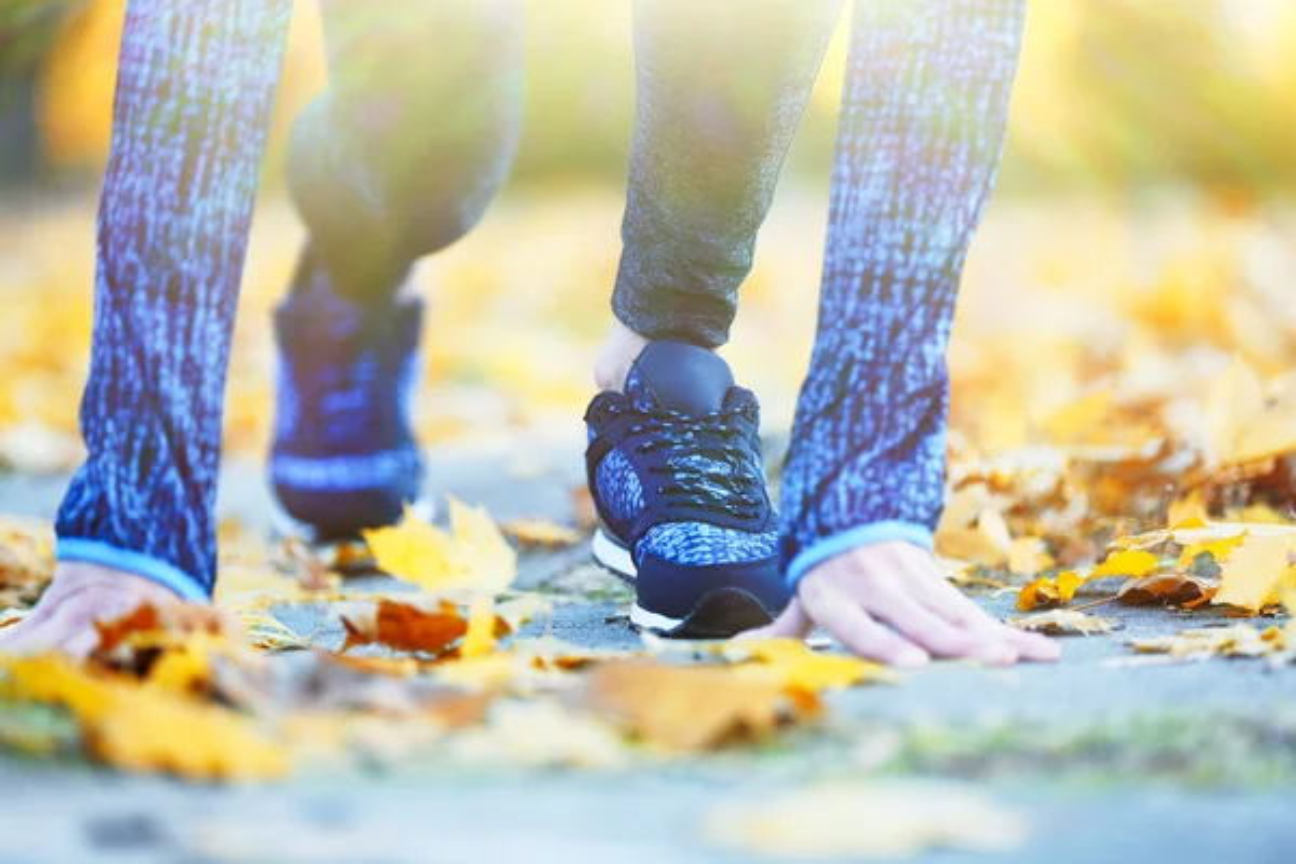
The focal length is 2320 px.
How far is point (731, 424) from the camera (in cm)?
143.7
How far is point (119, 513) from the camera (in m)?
1.129
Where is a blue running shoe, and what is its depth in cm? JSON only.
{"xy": [685, 495], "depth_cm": 139.0}
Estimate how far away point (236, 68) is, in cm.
115.7
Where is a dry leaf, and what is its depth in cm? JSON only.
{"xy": [867, 821], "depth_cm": 89.6}
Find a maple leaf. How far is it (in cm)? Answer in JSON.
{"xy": [692, 703], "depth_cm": 101.3}
